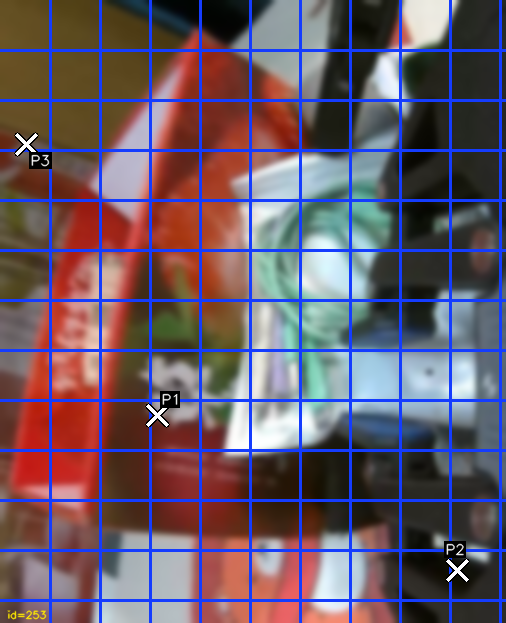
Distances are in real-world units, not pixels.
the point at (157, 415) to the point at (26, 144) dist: 67.0 cm
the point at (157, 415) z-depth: 17.4 cm
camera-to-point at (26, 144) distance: 65.3 cm
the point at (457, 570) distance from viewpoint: 7.0 cm
